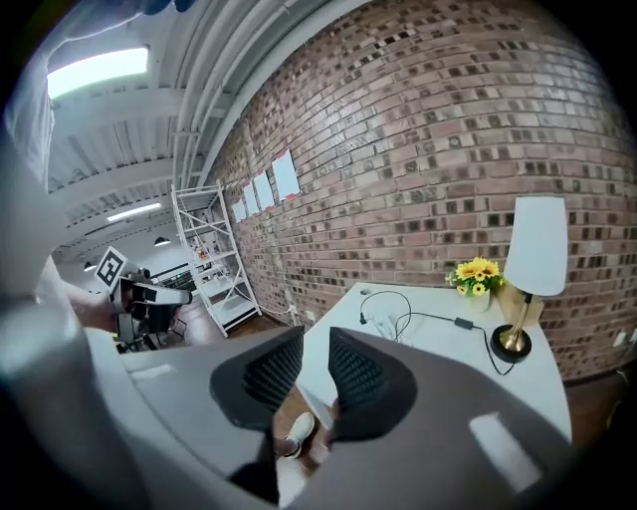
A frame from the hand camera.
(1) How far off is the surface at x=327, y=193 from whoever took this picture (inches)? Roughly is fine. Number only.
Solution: 31
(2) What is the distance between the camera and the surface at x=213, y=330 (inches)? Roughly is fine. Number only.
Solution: 72
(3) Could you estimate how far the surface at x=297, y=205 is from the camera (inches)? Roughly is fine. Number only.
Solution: 38
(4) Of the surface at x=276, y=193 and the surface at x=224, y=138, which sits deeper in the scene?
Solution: surface at x=224, y=138
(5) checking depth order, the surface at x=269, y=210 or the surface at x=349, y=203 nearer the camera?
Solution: surface at x=349, y=203
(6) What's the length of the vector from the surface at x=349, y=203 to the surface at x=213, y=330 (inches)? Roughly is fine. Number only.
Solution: 98
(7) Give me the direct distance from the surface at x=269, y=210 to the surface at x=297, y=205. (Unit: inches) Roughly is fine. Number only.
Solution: 13
